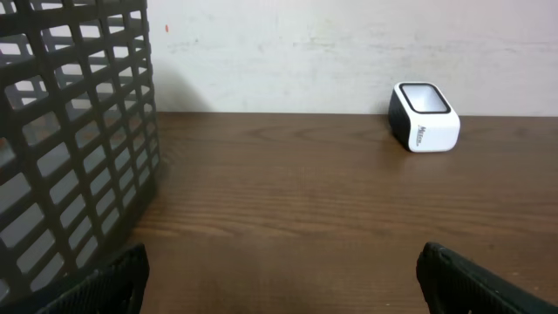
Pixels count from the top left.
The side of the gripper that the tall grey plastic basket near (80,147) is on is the left.
